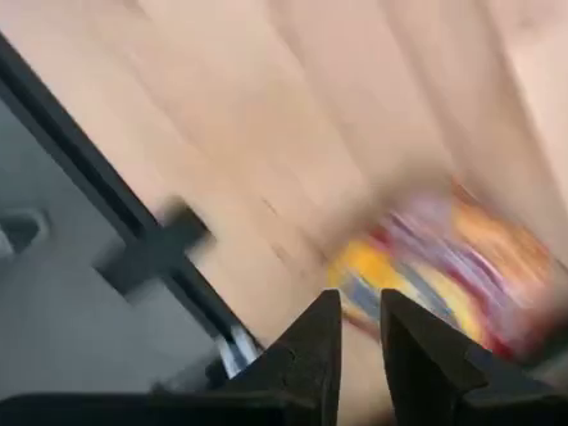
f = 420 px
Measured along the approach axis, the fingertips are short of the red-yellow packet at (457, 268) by 8 cm.
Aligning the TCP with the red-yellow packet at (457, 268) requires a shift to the right.
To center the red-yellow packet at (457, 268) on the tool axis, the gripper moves 5 cm right and 3 cm down.
